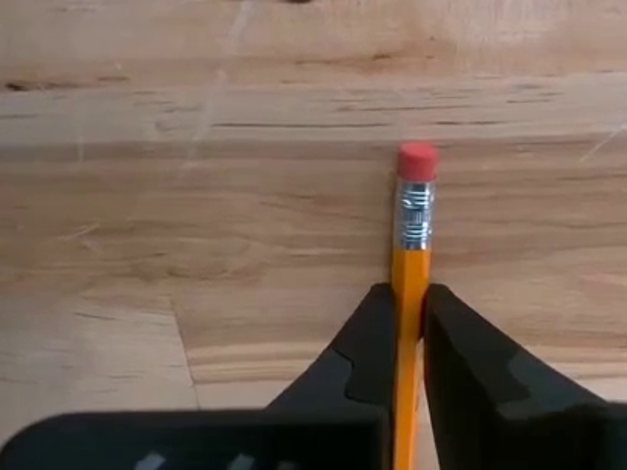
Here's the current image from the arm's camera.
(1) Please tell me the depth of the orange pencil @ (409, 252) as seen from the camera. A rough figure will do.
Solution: Depth: 10 centimeters.
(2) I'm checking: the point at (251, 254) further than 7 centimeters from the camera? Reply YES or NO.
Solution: YES.
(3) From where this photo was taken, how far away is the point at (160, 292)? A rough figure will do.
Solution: It's about 11 centimeters away.
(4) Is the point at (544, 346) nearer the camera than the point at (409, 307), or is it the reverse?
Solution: The point at (409, 307) sits closer.
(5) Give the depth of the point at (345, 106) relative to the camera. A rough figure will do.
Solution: About 9 centimeters from the camera.
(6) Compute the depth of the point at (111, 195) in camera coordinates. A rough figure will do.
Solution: I'd say 10 centimeters.
